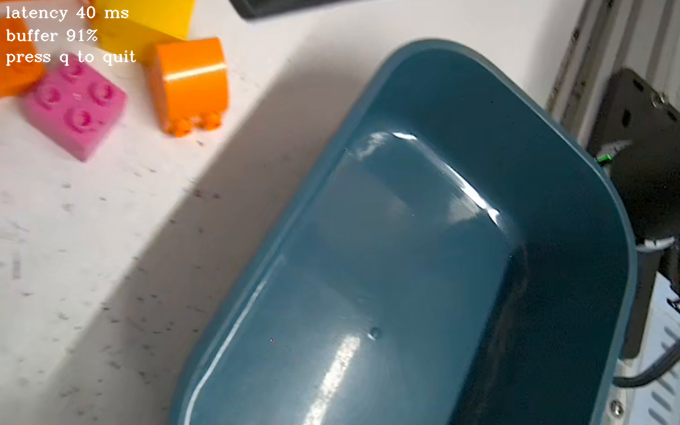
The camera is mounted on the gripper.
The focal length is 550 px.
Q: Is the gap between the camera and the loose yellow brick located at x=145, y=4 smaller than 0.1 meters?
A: No
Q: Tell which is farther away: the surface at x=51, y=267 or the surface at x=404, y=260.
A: The surface at x=404, y=260
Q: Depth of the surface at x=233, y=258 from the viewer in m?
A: 0.266 meters
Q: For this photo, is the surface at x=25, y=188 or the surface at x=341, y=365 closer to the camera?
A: The surface at x=25, y=188
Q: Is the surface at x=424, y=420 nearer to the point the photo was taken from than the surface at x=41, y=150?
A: No
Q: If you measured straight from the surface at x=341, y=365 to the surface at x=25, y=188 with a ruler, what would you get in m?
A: 0.168 meters
